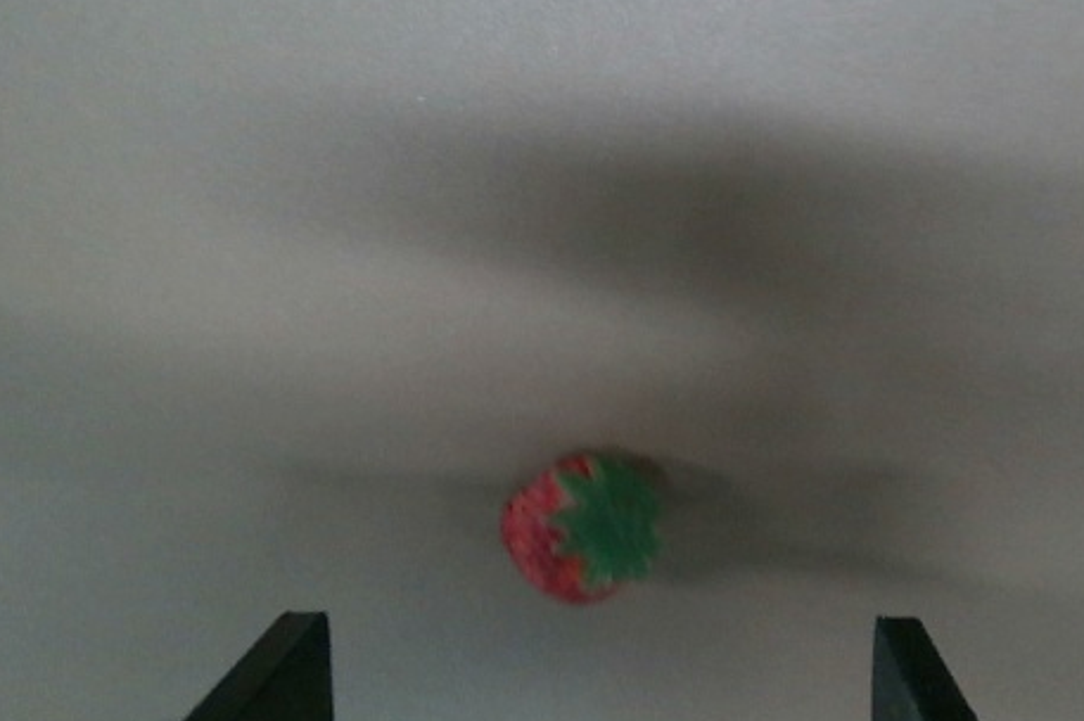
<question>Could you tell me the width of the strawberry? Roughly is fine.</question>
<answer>0.03 m</answer>
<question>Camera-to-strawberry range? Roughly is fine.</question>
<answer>0.20 m</answer>
